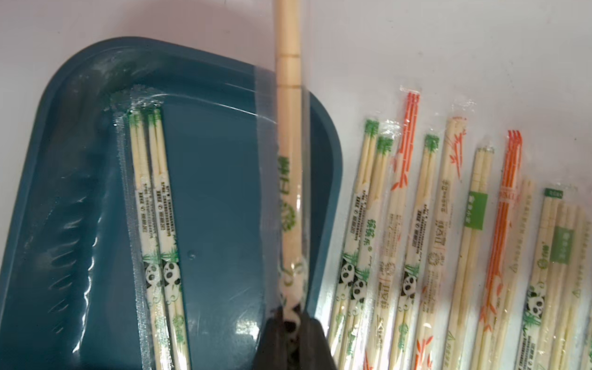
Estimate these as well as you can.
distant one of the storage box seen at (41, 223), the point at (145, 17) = the point at (145, 17)
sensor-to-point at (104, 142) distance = 0.21 m
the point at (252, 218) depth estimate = 0.24 m
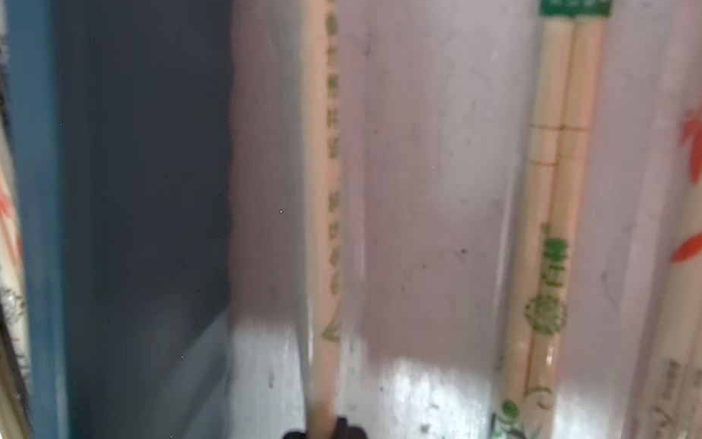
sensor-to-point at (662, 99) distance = 0.09 m
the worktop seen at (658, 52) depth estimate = 0.09 m
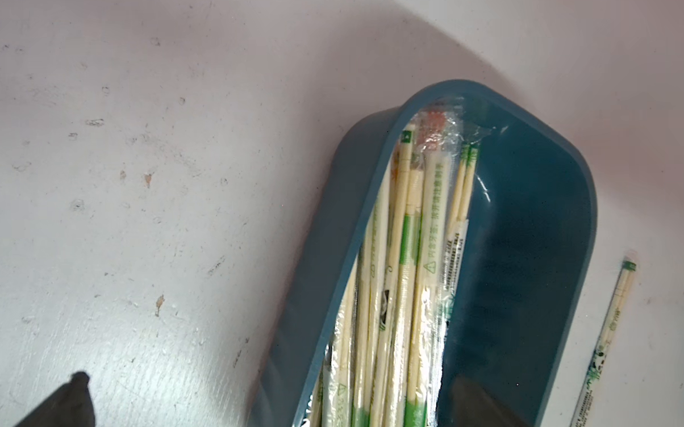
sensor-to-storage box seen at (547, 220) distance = 0.28 m
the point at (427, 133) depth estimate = 0.23 m
